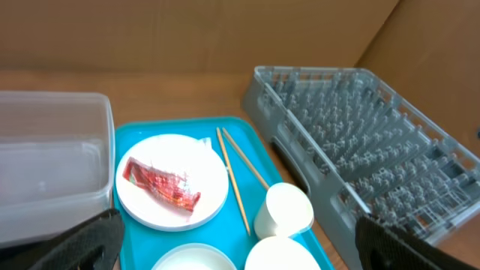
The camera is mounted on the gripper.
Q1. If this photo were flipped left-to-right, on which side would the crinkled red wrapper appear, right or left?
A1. Right

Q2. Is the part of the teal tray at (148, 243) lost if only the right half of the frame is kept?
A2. Yes

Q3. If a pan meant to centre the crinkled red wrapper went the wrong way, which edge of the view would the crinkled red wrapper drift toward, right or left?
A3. Left

